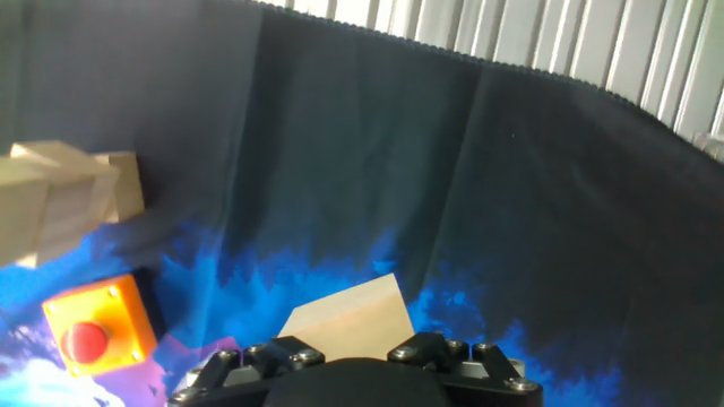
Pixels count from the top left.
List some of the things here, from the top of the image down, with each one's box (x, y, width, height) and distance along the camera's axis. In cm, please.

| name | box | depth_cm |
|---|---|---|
| wooden block | [10, 141, 110, 92] | 40.0 |
| wooden block | [94, 151, 51, 72] | 47.9 |
| wooden block | [0, 157, 50, 110] | 30.4 |
| orange emergency stop button | [60, 322, 49, 42] | 44.6 |

